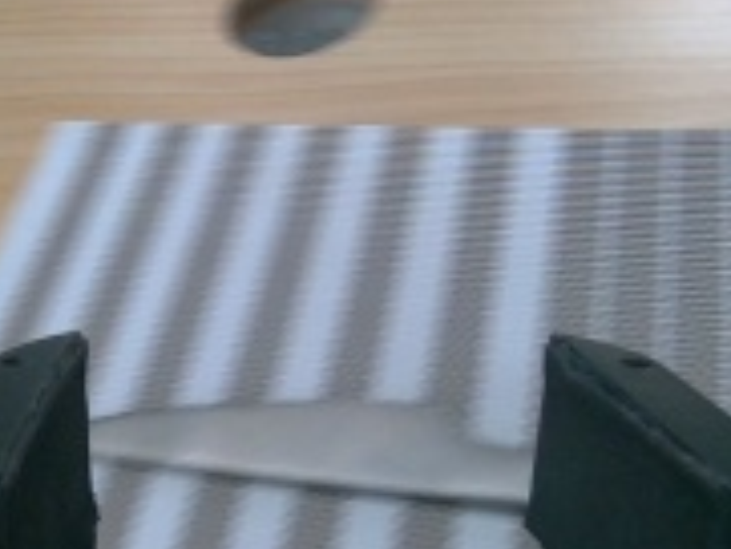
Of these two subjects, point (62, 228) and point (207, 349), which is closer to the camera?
point (207, 349)

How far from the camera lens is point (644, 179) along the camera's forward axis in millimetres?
223

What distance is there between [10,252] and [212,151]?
65 mm

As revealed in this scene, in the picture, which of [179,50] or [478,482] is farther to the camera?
[179,50]

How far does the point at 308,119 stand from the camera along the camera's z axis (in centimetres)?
25.5

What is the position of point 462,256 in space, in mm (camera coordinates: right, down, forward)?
(22, -4, 218)

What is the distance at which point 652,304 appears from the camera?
0.664ft

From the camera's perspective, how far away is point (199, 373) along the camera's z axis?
208 mm

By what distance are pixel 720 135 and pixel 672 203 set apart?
0.024 m

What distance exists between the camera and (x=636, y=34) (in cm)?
25.4

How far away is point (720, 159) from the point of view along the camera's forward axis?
224 mm

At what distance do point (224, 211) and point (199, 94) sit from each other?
5.1cm

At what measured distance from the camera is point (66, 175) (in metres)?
0.257

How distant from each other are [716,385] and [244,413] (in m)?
0.099

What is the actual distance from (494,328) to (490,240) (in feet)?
0.084

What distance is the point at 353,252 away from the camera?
22.3 cm

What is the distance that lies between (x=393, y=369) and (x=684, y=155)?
89mm

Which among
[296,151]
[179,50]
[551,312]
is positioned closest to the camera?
[551,312]

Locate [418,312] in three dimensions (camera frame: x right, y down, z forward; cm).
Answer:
(1.1, 0.9, 20.9)

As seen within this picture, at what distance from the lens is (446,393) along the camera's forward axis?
19.6cm

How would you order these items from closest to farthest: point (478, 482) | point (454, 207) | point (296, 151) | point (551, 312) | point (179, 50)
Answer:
1. point (478, 482)
2. point (551, 312)
3. point (454, 207)
4. point (296, 151)
5. point (179, 50)

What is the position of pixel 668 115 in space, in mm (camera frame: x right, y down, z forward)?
(74, -39, 235)

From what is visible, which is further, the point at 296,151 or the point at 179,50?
the point at 179,50
